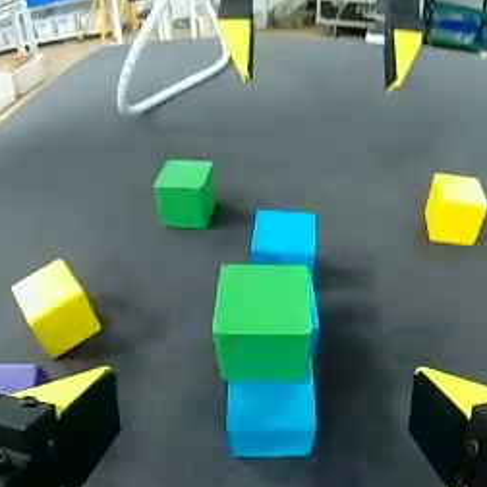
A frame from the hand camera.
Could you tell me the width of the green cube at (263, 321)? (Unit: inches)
1.2 in
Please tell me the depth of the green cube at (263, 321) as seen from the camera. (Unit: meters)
0.122 m
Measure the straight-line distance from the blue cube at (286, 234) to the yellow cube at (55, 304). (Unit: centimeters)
11.3 cm
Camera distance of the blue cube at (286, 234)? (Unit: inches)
7.7 in
